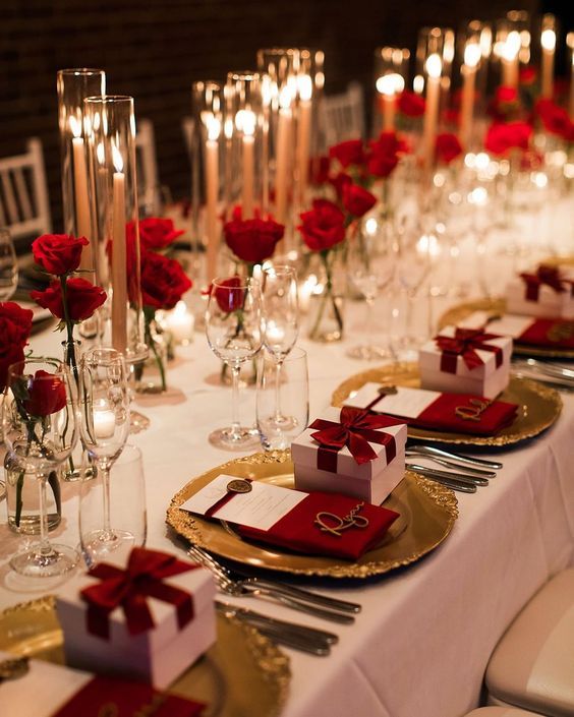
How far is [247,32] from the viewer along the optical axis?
5914 mm

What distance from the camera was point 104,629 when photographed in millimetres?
1060

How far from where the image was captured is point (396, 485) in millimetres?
1554

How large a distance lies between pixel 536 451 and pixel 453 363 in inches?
8.9

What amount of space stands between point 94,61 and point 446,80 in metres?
2.08

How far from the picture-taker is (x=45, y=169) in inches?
194

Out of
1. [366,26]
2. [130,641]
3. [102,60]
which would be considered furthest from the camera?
[366,26]

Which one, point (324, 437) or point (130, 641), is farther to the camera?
point (324, 437)

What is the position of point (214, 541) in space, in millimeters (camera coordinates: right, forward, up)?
(-99, 1391, -249)

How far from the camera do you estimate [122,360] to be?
4.59ft

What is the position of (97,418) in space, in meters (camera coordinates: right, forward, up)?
(-0.24, 1.30, -0.08)

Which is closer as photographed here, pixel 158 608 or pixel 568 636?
pixel 158 608

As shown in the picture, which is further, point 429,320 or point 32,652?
point 429,320

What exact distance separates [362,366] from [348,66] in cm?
509

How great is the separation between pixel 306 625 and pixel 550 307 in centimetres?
131

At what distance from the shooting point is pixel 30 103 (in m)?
4.66

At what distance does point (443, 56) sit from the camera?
11.2 feet

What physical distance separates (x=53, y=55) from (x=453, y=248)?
107 inches

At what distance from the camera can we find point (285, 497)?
148 centimetres

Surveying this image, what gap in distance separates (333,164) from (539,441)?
1.96 metres

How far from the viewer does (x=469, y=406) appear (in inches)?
71.6

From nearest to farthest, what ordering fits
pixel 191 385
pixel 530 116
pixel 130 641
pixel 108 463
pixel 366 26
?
1. pixel 130 641
2. pixel 108 463
3. pixel 191 385
4. pixel 530 116
5. pixel 366 26

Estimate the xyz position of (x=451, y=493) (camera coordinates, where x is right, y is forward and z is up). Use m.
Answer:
(0.25, 1.54, -0.20)
